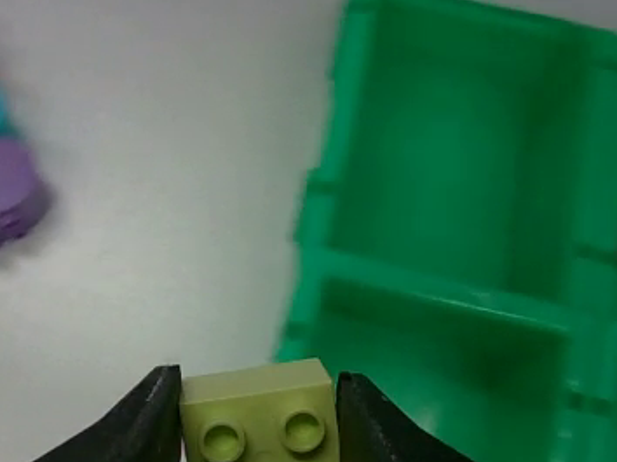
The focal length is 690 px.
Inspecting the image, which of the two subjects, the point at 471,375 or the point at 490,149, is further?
the point at 490,149

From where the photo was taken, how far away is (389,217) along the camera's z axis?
0.364 meters

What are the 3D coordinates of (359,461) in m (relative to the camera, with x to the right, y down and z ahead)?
(0.008, 0.036, 0.105)

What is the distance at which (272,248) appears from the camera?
1.157 feet

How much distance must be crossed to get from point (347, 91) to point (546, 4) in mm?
186

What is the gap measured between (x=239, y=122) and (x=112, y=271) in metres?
0.104

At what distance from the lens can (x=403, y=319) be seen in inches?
12.02

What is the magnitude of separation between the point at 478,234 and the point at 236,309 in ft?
0.433

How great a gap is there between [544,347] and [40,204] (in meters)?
0.242

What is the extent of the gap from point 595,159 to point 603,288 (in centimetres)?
5.6

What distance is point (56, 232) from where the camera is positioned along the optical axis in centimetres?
34.1

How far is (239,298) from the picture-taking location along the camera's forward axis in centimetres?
34.2

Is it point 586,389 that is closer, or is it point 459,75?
point 586,389

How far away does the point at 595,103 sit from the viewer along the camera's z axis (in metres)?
0.309

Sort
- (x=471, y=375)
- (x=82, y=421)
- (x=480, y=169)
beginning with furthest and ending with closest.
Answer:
(x=480, y=169) > (x=471, y=375) > (x=82, y=421)

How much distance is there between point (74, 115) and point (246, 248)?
11.7cm

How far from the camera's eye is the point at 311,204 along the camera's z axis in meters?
0.280

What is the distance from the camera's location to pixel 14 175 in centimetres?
31.6

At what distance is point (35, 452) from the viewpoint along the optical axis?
307 mm

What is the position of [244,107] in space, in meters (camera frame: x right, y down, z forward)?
(-0.035, -0.066, 0.375)

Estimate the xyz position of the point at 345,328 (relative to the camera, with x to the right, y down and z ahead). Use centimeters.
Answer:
(1.8, 4.8, 33.6)

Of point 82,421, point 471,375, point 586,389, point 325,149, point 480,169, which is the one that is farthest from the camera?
point 480,169

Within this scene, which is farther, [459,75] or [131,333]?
[459,75]
